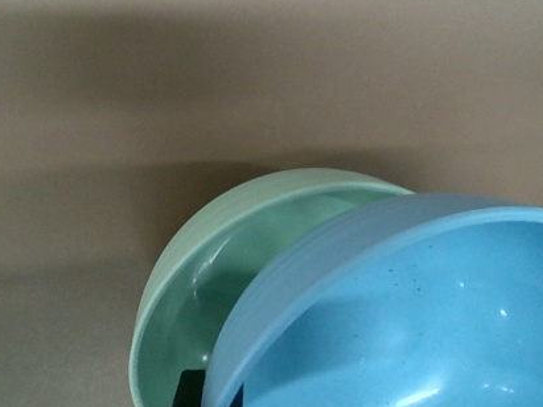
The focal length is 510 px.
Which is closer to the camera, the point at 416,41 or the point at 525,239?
the point at 525,239

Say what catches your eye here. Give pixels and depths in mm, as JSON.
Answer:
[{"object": "blue bowl", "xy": [451, 349], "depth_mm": 184}, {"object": "pale green bowl", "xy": [213, 270], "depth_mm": 213}]

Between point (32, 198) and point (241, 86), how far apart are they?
0.299 feet

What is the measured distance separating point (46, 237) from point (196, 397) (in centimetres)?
9.8

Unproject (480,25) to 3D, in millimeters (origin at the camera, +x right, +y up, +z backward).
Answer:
(89, 76, -224)

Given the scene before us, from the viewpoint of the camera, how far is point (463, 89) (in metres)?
0.235

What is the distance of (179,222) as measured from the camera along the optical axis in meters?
0.216

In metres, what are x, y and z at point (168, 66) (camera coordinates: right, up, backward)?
(-0.038, 0.050, -0.187)

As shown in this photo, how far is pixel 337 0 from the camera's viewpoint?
0.648 feet

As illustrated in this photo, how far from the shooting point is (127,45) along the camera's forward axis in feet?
0.586

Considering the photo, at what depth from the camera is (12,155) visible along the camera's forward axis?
0.181 meters

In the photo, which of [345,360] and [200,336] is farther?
[200,336]

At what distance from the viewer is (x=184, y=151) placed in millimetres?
203

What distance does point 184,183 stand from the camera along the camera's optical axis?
0.686 ft

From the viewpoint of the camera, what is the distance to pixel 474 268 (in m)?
0.175

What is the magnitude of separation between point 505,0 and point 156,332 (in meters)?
0.200

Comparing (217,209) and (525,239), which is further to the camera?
(217,209)

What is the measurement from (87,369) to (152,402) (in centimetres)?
6.7
